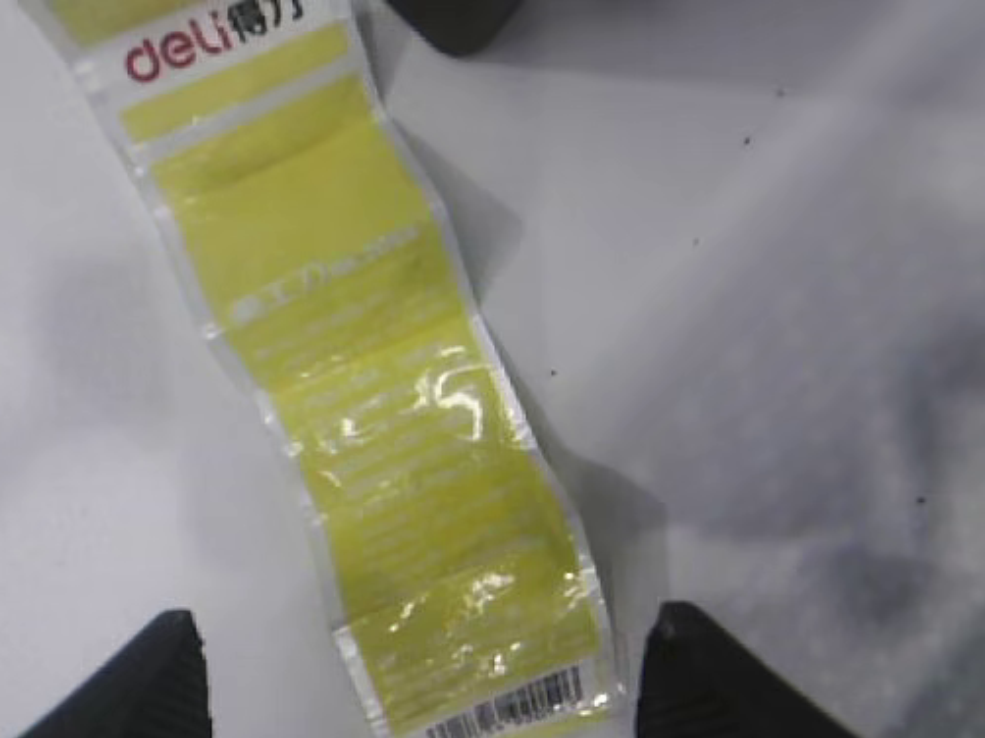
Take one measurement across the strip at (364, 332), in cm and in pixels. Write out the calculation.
Real size: about 3.7 cm
Opposite edges: (250, 388), (465, 284)
Size in the image = sqrt((465 - 250)^2 + (388 - 284)^2) = 239 px
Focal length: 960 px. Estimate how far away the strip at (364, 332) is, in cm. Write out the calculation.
Depth = focal length * real size / size in the image = 960 * 3.7 / 239 = 14.9 cm
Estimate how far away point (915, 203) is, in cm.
15.4
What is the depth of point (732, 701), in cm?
9.2
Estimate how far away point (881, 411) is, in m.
0.158
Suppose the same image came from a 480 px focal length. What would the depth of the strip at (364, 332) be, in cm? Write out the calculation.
Depth = focal length * real size / size in the image = 480 * 3.7 / 239 = 7.4 cm
